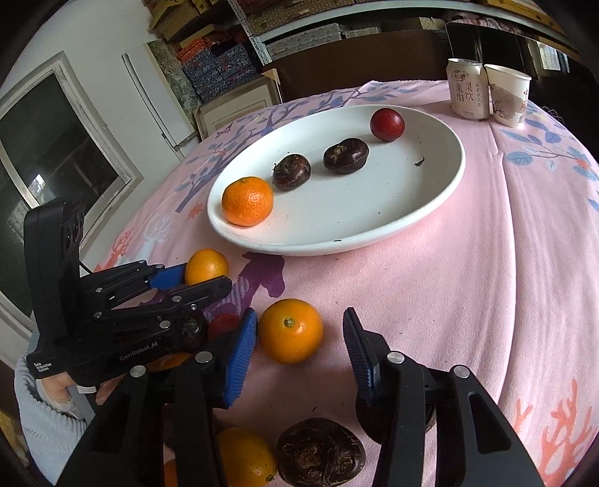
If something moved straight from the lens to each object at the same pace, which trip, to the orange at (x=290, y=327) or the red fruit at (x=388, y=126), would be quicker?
the orange
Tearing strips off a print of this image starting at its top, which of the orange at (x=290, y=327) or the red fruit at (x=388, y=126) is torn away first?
the red fruit
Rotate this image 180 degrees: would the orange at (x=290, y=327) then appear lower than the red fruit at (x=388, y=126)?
no
